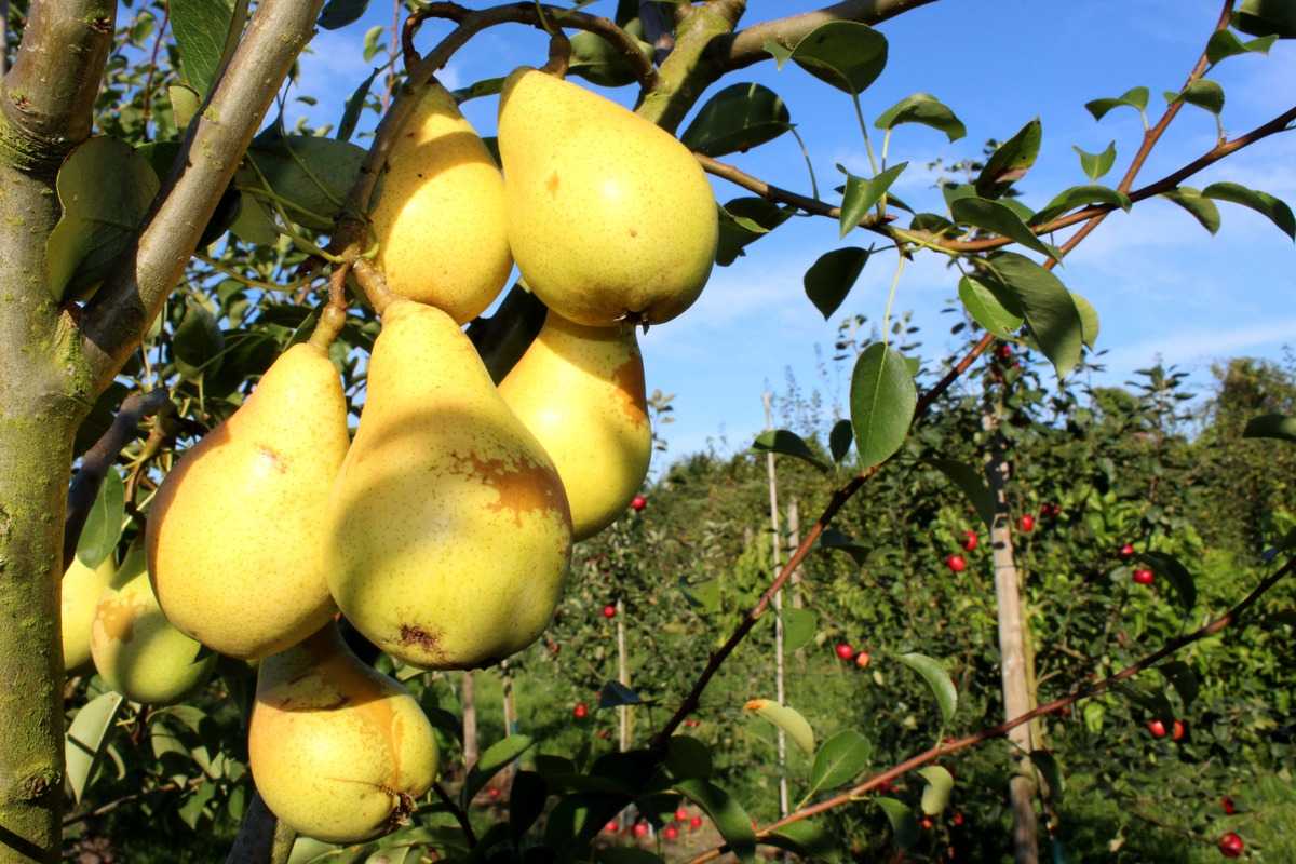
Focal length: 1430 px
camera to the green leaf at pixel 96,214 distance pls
About 42.9 cm from the camera.
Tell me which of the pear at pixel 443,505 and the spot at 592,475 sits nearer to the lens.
The pear at pixel 443,505 is closer to the camera.
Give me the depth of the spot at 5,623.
The depth is 42.8 cm.
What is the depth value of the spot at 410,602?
About 40.6 cm from the camera.
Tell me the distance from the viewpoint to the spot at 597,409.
It's about 49.4 cm away.
